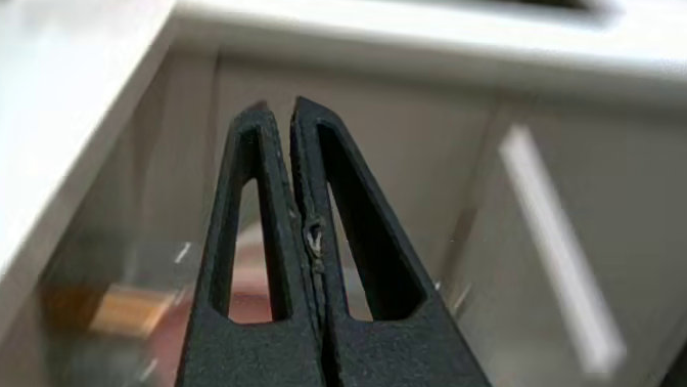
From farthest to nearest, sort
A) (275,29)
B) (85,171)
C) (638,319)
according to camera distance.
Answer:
(638,319) → (275,29) → (85,171)

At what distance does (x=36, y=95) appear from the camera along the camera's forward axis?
473 millimetres

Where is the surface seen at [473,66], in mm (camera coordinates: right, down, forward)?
(132, -134, 720)

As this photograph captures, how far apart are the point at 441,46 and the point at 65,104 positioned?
1.289 ft

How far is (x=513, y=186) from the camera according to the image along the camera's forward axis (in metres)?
0.689

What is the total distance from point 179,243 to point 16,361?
1.543 feet

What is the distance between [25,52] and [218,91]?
265 millimetres

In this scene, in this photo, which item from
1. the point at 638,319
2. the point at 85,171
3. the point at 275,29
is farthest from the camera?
the point at 638,319

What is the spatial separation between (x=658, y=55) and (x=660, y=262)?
29.0cm

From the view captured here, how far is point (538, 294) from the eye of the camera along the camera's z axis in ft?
1.954

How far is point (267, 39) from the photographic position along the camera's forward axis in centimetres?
70.6

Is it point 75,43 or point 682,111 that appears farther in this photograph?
point 682,111

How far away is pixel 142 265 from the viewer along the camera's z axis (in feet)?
2.745

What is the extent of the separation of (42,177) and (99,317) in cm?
35.6

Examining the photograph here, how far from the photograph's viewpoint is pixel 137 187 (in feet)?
2.662

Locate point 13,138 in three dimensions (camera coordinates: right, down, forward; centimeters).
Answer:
(-22.3, -3.7, 42.0)

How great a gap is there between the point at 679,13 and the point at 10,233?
80.5cm

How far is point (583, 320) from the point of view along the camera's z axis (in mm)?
507

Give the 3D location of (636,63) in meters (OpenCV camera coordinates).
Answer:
(0.288, -0.131, 0.715)

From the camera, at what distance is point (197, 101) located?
0.770 meters

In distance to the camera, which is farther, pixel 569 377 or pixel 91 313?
pixel 91 313

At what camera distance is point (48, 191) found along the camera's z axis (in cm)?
38.3

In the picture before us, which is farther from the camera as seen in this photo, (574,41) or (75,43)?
(574,41)
